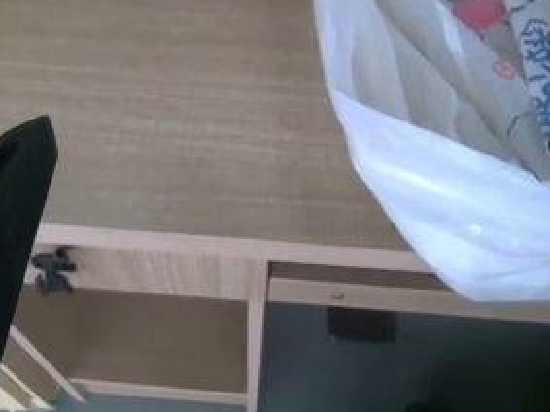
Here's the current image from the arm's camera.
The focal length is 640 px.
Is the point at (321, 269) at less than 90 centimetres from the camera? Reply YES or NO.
YES
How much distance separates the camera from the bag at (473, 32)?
It's 49.2 centimetres away.
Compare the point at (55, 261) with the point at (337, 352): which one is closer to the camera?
The point at (55, 261) is in front.
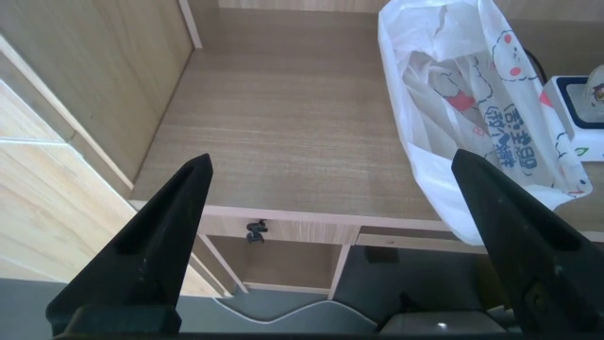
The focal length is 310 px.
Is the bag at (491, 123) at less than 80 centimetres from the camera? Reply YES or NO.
YES
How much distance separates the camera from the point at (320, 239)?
It's 51.5 centimetres away.
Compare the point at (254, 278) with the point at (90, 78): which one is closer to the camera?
The point at (90, 78) is in front.
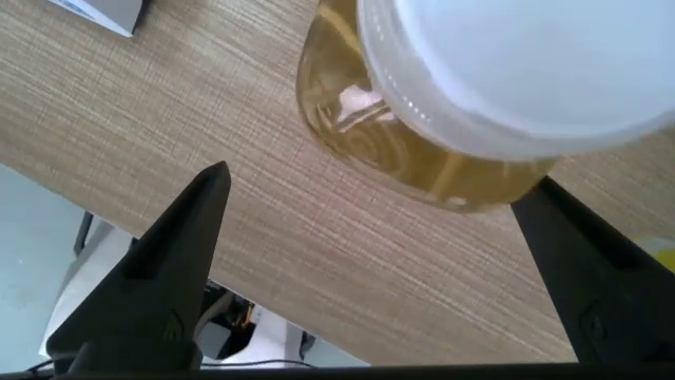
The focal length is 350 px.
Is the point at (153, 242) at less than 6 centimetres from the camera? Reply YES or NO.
NO
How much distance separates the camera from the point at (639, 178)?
It's 22.0 centimetres away.
